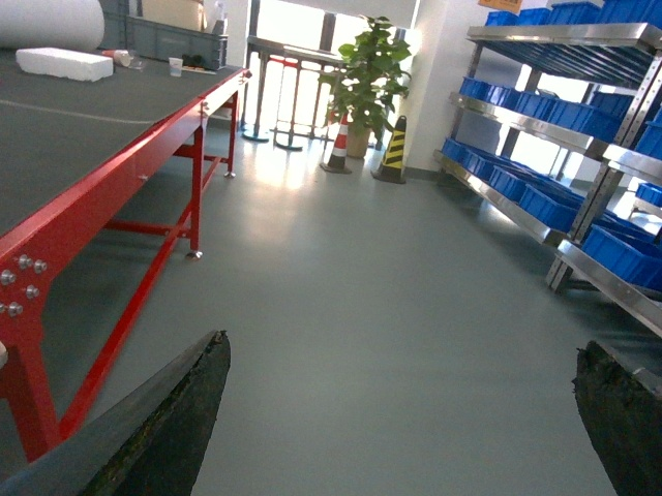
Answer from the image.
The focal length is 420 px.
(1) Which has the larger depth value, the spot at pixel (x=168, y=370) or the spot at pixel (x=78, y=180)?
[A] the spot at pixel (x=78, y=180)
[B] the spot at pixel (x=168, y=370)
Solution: [A]
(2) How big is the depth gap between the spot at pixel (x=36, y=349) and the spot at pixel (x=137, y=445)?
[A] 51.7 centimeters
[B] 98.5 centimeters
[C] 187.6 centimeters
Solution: [A]
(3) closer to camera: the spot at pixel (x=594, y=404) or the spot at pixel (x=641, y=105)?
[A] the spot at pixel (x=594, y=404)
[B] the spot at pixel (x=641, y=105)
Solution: [A]
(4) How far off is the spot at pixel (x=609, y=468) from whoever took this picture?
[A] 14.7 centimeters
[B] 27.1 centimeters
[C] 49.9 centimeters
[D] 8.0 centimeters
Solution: [D]
